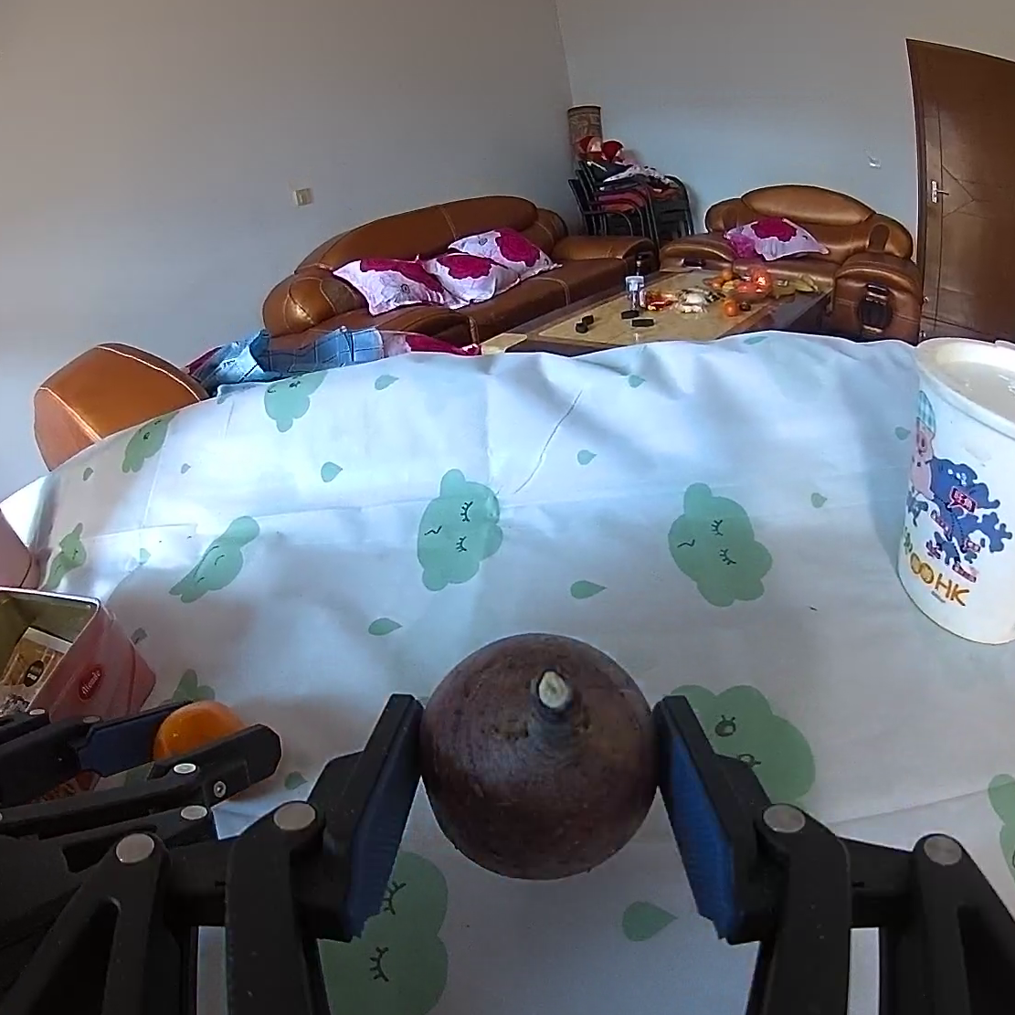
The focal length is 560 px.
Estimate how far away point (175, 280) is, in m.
1.859
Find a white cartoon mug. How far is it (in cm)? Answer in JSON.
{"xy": [1008, 517], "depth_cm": 13.6}
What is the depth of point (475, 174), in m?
2.910
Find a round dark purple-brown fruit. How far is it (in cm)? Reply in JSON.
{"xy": [535, 735], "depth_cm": 9.3}
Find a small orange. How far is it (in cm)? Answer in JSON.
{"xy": [195, 724], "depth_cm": 16.1}
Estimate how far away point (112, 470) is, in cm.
32.6
